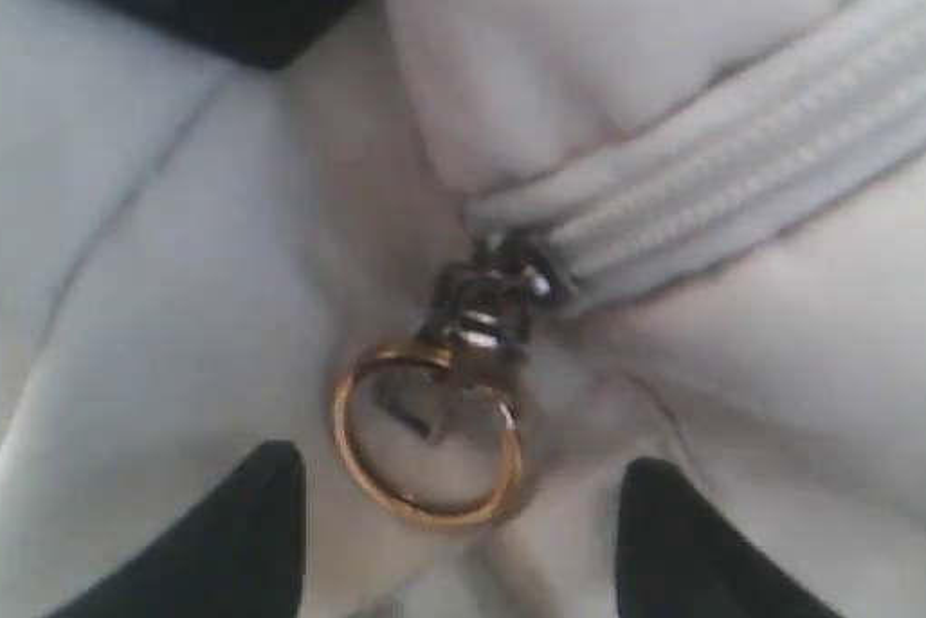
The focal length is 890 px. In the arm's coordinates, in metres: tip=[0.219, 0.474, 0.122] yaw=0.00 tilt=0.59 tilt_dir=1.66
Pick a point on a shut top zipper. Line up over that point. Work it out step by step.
Shut top zipper: pixel (788, 154)
Spot straight below the gripper: (456, 514)
Gap right in the image: about 0.035 m
Gap up in the image: about 0.037 m
Image right, in the arm's axes = (cos(yaw), sin(yaw)) = (cos(0.00), sin(0.00)) = (1.000, 0.000)
Image up, in the arm's axes = (-sin(yaw), cos(yaw)) = (0.000, 1.000)
Move = gap right * image right + gap up * image up = 0.035 * (1.000, 0.000) + 0.037 * (0.000, 1.000) = (0.035, 0.037) m
Target = tip + move = (0.219, 0.474) + (0.035, 0.037) = (0.254, 0.511) m
Distance to move = sqrt(0.035^2 + 0.037^2) = 0.051 m
Already lined up (within 0.02 m)? 0.051 >= 0.02, so no
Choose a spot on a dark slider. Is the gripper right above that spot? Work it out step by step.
Dark slider: pixel (490, 307)
Spot straight below the gripper: (456, 514)
Gap right in the image: about 0.005 m
Gap up in the image: about 0.024 m
Image right, in the arm's axes = (cos(yaw), sin(yaw)) = (cos(0.00), sin(0.00)) = (1.000, 0.000)
Image up, in the arm's axes = (-sin(yaw), cos(yaw)) = (0.000, 1.000)
Move = gap right * image right + gap up * image up = 0.005 * (1.000, 0.000) + 0.024 * (0.000, 1.000) = (0.005, 0.024) m
Target = tip + move = (0.219, 0.474) + (0.005, 0.024) = (0.224, 0.498) m
Distance to move = sqrt(0.005^2 + 0.024^2) = 0.025 m
Lined up (within 0.02 m)? 0.025 >= 0.02, so no
